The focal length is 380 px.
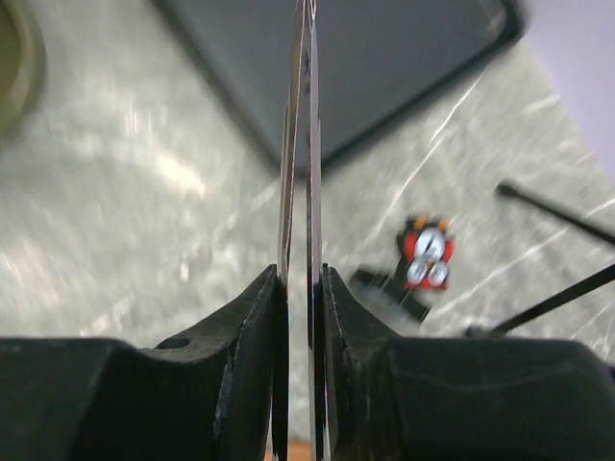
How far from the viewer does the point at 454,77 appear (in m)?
0.396

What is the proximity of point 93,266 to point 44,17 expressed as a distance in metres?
0.192

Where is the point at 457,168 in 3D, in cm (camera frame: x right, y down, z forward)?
(15.0, -6.3, 39.6)

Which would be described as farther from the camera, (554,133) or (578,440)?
(554,133)

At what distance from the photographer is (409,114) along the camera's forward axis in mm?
379

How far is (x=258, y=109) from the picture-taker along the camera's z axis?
0.331 metres

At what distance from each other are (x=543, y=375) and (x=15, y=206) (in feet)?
1.107

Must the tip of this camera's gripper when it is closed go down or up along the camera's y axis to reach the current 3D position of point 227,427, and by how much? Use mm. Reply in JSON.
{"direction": "down", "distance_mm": 19}

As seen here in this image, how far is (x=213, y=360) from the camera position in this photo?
62 millimetres

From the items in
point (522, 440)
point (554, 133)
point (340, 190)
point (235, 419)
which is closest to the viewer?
point (522, 440)

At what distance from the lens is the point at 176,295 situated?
0.991 feet

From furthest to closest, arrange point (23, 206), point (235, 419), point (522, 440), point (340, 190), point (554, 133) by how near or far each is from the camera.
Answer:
1. point (554, 133)
2. point (340, 190)
3. point (23, 206)
4. point (235, 419)
5. point (522, 440)

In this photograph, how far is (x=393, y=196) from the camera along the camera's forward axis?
1.212 ft

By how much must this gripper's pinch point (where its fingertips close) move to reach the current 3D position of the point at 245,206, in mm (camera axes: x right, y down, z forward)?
(-54, -37, 174)

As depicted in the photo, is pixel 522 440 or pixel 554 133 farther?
pixel 554 133

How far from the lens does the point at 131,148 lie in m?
0.297

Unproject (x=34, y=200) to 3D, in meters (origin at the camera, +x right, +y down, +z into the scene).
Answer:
(-0.206, -0.021, 0.275)

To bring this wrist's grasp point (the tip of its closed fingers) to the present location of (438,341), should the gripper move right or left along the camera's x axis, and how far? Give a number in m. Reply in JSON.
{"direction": "right", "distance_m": 0.016}

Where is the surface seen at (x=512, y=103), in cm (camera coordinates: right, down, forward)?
(22.4, -14.2, 42.5)

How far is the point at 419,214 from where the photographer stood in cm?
37.8

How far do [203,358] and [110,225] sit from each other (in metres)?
0.271

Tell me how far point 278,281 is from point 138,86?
0.814 feet

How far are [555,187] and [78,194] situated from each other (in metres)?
0.488

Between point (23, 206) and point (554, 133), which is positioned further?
point (554, 133)

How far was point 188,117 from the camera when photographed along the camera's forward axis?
1.025 ft

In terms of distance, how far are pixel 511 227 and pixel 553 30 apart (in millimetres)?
223

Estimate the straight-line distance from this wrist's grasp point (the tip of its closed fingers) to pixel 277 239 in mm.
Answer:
183
